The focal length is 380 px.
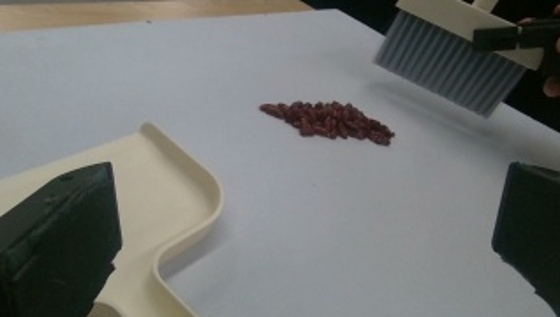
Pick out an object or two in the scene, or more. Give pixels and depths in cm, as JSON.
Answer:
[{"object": "dustpan", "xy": [157, 187], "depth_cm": 24.4}]

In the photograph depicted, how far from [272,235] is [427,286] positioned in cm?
10.9

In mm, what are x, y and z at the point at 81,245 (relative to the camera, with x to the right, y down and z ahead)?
(-38, 17, 71)

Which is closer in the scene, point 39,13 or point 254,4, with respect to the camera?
point 39,13

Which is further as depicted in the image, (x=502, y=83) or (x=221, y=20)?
(x=221, y=20)

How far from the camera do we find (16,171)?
223 millimetres

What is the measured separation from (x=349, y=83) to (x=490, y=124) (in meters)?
0.196

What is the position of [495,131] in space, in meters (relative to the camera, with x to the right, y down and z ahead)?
(0.272, -0.034, 0.493)

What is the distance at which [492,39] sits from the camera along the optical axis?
1.310ft

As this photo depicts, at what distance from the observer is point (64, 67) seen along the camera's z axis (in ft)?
1.049

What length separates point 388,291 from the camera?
24.2 centimetres

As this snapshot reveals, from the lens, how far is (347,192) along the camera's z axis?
0.306m

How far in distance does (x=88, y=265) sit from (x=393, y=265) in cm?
22.6

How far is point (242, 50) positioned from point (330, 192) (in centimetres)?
23.4

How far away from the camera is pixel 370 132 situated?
386 millimetres

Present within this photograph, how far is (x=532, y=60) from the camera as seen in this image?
404 mm

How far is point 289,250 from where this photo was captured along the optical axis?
0.795 ft

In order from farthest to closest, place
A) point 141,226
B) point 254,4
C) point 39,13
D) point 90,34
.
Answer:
point 254,4 → point 39,13 → point 90,34 → point 141,226
